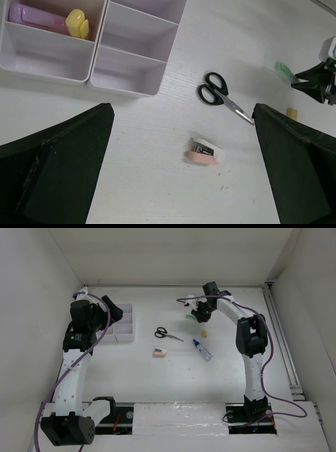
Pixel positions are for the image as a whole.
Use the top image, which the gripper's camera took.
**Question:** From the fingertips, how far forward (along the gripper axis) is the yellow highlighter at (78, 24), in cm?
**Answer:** Along the gripper's pointing direction, the yellow highlighter at (78, 24) lies ahead of the fingertips by 12.9 centimeters.

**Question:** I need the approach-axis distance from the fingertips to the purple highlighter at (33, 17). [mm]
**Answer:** The forward distance from the fingertips along the tool axis to the purple highlighter at (33, 17) is 142 millimeters.

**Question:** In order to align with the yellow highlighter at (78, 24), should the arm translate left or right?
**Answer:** Relative to my fingers, the yellow highlighter at (78, 24) is on my left.

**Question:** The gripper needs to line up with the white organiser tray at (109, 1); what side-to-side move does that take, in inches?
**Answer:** The sideways correction needed to align the end effector with the white organiser tray at (109, 1) is 3.6 inches left.

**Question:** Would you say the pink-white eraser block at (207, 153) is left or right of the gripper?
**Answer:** In the photo, the pink-white eraser block at (207, 153) is found to the right of the gripper.

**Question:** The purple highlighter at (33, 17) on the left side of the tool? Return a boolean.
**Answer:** true

